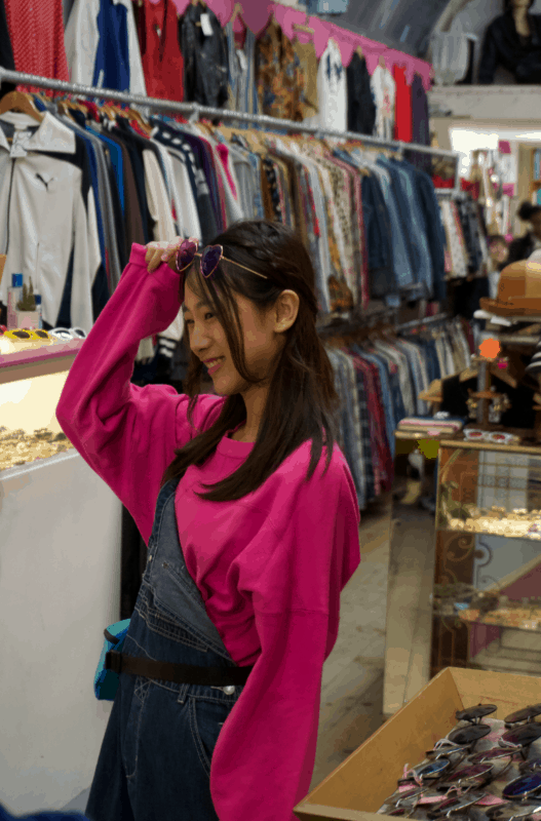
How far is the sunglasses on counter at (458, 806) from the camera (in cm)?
112.8
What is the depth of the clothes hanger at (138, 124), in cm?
409.8
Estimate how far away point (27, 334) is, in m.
2.352
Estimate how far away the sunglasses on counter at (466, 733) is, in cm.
132.4
